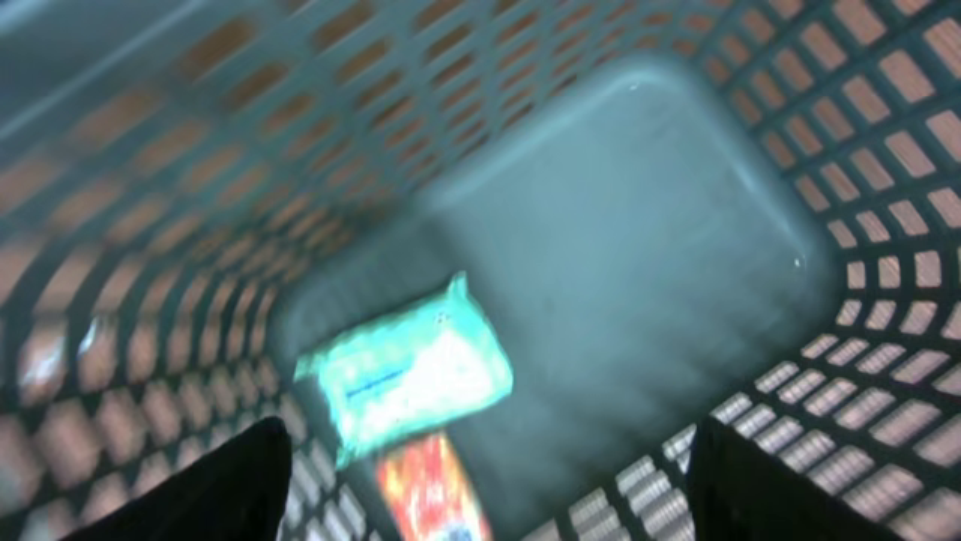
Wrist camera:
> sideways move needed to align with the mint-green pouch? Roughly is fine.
About 0.05 m to the left.
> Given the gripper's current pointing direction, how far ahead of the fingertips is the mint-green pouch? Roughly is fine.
0.18 m along the approach axis.
